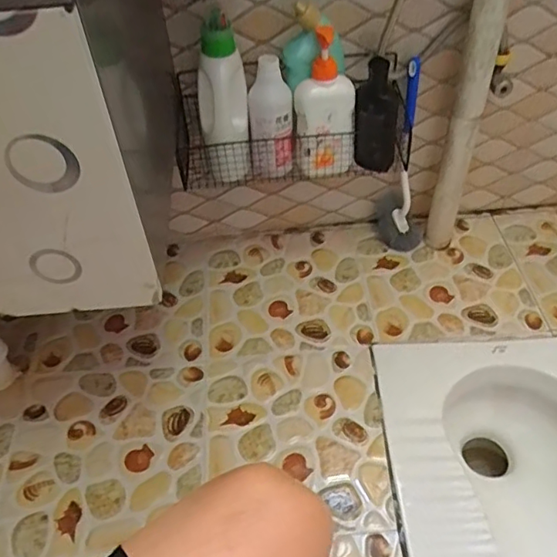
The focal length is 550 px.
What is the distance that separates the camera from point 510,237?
109.8 centimetres

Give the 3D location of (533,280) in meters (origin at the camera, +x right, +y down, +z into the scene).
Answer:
(0.470, 0.003, 1.025)

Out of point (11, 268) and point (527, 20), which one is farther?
point (527, 20)

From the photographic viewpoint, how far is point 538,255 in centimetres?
106.7

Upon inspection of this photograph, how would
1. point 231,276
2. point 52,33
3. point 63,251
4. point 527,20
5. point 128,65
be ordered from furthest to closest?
point 231,276 → point 527,20 → point 128,65 → point 63,251 → point 52,33

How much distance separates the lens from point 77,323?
991mm

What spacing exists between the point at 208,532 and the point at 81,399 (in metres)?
0.550

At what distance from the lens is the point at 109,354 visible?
0.954 meters

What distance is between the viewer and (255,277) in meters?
1.061

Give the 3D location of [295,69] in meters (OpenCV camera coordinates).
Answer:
(0.025, -0.305, 0.802)

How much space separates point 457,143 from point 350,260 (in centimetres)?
29.4

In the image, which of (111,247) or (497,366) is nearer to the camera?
(111,247)

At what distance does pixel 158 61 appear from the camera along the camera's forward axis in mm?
811

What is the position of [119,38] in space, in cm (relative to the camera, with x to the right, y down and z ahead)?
(-20.8, -31.2, 71.5)

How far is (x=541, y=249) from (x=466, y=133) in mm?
328

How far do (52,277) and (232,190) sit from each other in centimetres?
53.7

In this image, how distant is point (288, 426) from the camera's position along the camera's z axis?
85.0 centimetres

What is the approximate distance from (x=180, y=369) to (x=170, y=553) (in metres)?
0.528

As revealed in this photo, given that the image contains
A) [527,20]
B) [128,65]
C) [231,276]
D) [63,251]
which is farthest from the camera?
[231,276]

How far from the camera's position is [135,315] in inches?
39.40

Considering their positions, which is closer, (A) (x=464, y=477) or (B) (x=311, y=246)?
(A) (x=464, y=477)

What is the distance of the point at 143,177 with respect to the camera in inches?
33.87

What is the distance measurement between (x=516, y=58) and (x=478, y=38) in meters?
0.149
